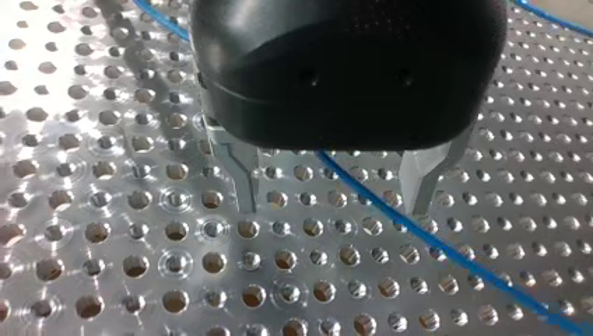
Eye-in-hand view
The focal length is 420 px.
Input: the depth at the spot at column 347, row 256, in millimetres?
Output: About 184 mm from the camera.
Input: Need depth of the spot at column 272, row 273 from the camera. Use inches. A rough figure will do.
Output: Somewhere near 7 in.
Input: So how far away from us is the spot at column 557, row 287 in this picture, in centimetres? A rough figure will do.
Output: About 20 cm from the camera.
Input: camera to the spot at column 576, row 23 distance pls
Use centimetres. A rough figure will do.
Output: The spot at column 576, row 23 sits about 35 cm away.
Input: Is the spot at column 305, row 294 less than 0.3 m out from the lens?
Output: yes
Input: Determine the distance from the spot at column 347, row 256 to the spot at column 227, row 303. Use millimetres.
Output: That's roughly 55 mm.
